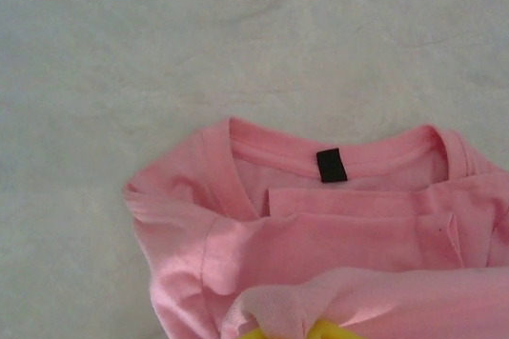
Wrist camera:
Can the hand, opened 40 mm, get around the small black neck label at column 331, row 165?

Yes

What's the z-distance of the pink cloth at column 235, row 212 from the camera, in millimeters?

Approximately 205 mm

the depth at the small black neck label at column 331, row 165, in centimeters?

Approximately 23.3 cm

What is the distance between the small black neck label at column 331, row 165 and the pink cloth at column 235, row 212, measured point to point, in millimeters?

Approximately 68 mm

